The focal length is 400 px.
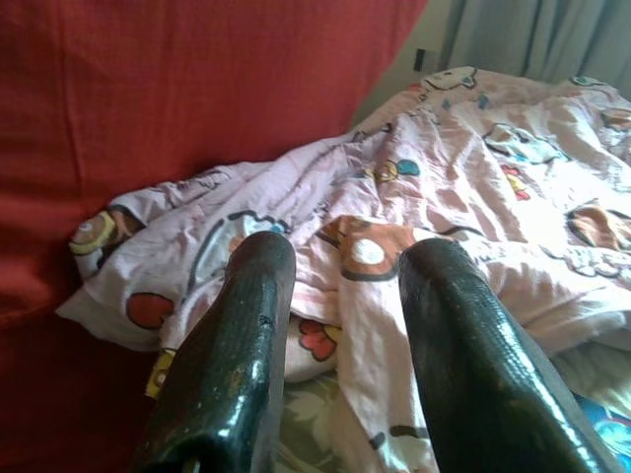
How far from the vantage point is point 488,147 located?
0.897 metres

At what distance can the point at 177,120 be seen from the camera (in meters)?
0.492

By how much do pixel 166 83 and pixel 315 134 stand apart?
0.388 metres

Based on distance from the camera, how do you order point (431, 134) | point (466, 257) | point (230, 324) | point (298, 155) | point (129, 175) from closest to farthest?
point (230, 324)
point (466, 257)
point (129, 175)
point (298, 155)
point (431, 134)

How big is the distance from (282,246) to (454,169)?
2.516 ft

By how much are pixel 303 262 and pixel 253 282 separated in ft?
1.457

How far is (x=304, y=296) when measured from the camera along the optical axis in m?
0.471

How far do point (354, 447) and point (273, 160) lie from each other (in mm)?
509

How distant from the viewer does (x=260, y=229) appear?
56.9 cm

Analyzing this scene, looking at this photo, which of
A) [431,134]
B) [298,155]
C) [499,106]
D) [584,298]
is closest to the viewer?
[584,298]

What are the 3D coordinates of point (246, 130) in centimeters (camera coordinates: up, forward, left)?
(16.2, 61.3, 10.8)

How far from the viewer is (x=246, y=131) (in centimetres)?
61.3

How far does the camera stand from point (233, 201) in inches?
22.61

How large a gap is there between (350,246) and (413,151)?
388 millimetres

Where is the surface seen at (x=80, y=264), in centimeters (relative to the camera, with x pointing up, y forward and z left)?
(-3.3, 48.0, 28.5)

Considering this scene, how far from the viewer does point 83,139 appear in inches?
15.88

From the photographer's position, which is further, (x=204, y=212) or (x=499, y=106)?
(x=499, y=106)

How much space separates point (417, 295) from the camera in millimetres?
90

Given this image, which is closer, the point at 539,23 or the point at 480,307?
the point at 480,307

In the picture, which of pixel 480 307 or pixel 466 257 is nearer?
pixel 480 307

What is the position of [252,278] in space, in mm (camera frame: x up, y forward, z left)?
(-8, 76, 12)

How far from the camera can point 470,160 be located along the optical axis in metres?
0.826

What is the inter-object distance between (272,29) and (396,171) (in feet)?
1.148
